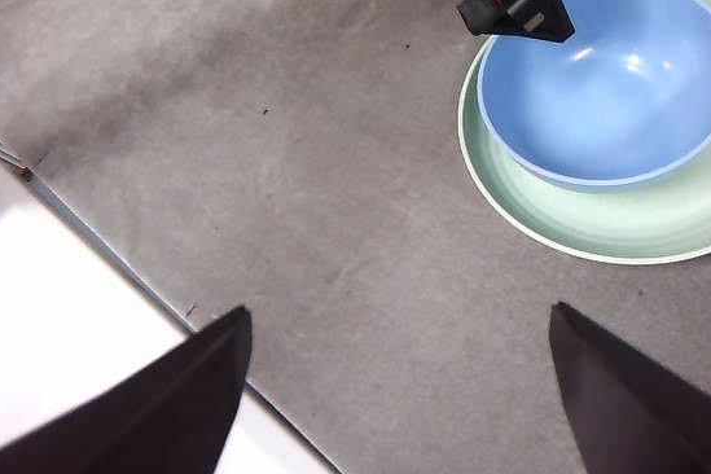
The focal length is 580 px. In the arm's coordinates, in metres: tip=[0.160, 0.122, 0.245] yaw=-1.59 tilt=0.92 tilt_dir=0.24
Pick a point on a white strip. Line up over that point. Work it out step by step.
White strip: pixel (66, 302)
Spot straight below the gripper: (533, 435)
Offset right in the picture ≈ -0.324 m
Offset up in the picture ≈ 0.095 m
Picture right, in the arm's axes = (cos(yaw), sin(yaw)) = (cos(-1.59), sin(-1.59)) = (-0.019, -1.000)
Picture up, in the arm's axes = (-sin(yaw), cos(yaw)) = (1.000, -0.019)
Move = offset right × picture right + offset up × picture up = -0.324 × (-0.019, -1.000) + 0.095 × (1.000, -0.019) = (0.101, 0.322) m
Goal = tip + move = (0.160, 0.122) + (0.101, 0.322) = (0.261, 0.444) m
Distance to move = √(0.101² + 0.322²) = 0.337 m
Lined up before the move (within 0.02 m)? 0.337 ≥ 0.02, so no
